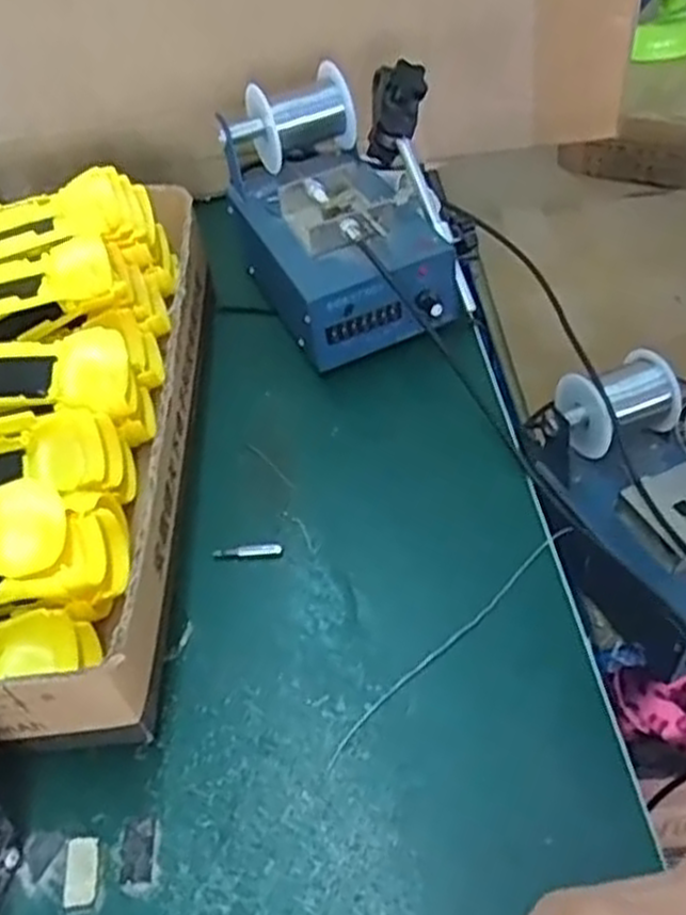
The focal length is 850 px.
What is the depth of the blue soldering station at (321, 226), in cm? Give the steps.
Endpoints: (321, 61), (380, 351)
Real size ~ 22.1 cm
Size in pixels = sqrt((380 - 321)**2 + (351 - 61)**2) = 296 px
Depth = focal length * real size / size in pixels = 850 * 22.1 / 296 = 63.5 cm
